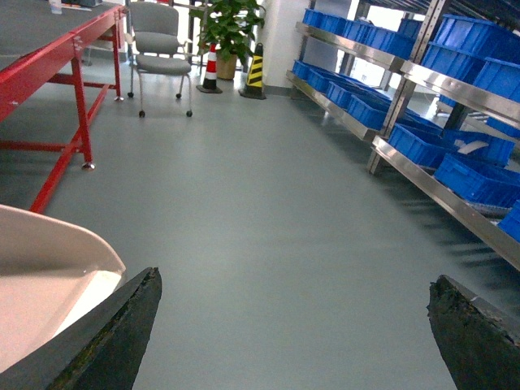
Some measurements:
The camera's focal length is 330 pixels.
The left/right displacement of the tray near (48, 277) relative to the tool tip is 6.6 inches left.
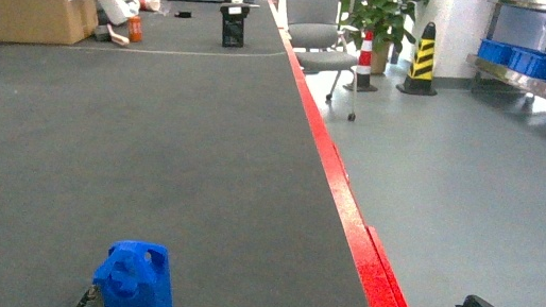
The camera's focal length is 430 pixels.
The left/right displacement of the red strip near (361, 245) relative to the tool tip is 4.9 inches right.
